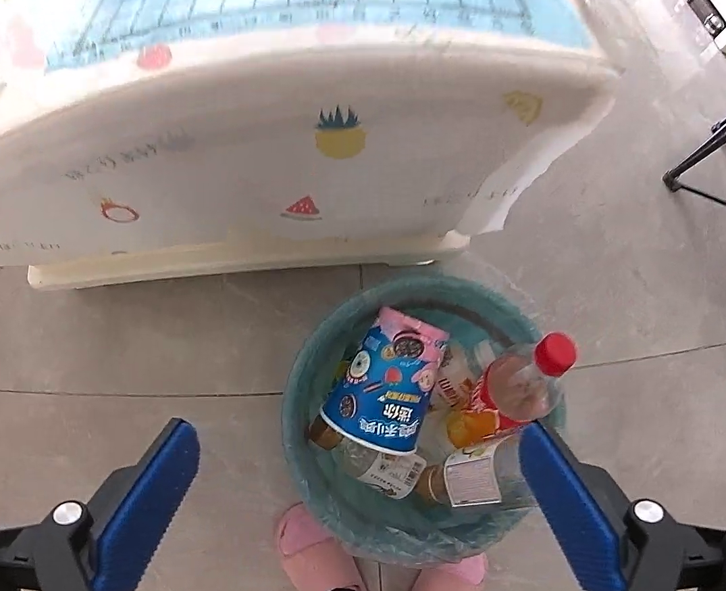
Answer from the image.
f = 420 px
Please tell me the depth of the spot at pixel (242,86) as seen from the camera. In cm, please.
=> Somewhere near 19.6 cm.
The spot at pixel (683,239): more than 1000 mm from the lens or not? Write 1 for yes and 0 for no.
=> 0
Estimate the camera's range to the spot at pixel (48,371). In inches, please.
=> Around 22.8 in.
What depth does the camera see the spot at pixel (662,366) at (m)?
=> About 0.620 m.
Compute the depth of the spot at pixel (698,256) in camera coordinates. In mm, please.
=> Depth: 670 mm.
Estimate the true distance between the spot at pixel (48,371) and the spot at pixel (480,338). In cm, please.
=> 70.5 cm or so.
